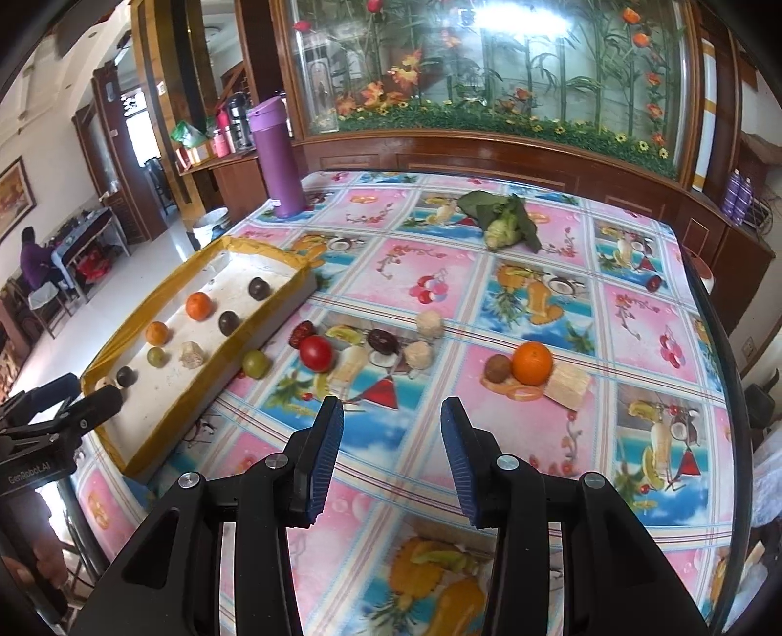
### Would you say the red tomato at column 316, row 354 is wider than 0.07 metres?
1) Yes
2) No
2)

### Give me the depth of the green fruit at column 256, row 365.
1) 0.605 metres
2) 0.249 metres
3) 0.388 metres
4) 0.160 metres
2)

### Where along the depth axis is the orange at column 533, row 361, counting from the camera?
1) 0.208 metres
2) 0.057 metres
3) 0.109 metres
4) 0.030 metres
1)

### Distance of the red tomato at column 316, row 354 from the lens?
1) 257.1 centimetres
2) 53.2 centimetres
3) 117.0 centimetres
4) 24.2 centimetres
4)

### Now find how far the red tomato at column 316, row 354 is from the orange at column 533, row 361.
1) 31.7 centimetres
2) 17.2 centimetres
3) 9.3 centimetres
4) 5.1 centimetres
2)

